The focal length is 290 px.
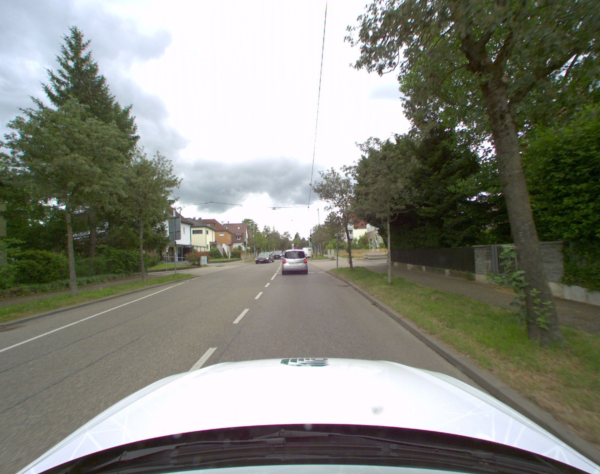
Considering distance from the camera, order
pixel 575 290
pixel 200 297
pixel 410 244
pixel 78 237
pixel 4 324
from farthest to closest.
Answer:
pixel 78 237
pixel 410 244
pixel 200 297
pixel 4 324
pixel 575 290

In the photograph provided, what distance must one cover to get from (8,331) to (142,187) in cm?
961

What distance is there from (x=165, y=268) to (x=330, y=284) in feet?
83.2

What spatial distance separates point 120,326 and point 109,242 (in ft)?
48.6

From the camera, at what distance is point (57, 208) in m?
15.1

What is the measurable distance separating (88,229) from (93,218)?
1.73 metres

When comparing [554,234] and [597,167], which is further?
[554,234]

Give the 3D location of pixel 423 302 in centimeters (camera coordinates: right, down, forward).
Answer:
(291, 152, 672)

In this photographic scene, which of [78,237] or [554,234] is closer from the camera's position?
[554,234]

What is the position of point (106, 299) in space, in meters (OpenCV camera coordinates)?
(-7.19, 2.31, 10.67)

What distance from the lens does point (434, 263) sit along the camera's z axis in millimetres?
13086

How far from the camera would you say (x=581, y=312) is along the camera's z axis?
17.0ft

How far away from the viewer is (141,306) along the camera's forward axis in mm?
8432

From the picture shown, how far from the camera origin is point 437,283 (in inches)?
386

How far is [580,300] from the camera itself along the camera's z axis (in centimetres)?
608

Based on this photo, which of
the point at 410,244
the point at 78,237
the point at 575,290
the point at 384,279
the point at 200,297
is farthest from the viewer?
the point at 78,237

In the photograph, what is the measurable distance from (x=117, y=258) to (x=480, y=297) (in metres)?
19.3

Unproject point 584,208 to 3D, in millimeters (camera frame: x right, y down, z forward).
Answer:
(5466, -538, 5540)

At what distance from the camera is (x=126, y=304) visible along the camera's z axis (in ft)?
29.9

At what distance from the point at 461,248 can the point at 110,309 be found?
39.4 feet

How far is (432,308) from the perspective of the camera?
19.6ft

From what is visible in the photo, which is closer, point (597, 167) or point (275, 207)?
point (597, 167)

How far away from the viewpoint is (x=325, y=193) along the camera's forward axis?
1649cm
